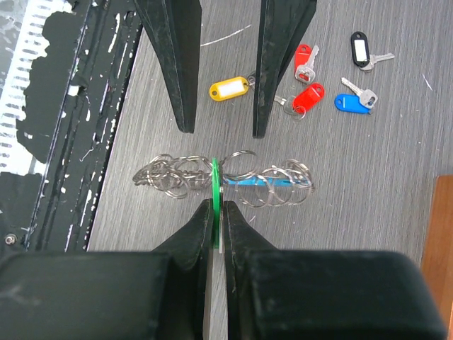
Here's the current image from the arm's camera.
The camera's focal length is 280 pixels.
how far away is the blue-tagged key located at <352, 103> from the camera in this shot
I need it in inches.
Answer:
Maybe 13.7 in.
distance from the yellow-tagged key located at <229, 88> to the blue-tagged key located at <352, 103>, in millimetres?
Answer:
156 mm
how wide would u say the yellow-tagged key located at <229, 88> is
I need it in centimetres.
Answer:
My estimate is 2.3 cm.
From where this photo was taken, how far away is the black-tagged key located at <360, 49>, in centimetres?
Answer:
I'd estimate 35.4 cm.
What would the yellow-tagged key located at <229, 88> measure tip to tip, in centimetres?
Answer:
I'd guess 5.1 cm.
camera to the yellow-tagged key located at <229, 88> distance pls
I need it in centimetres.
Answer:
33.3 cm from the camera.
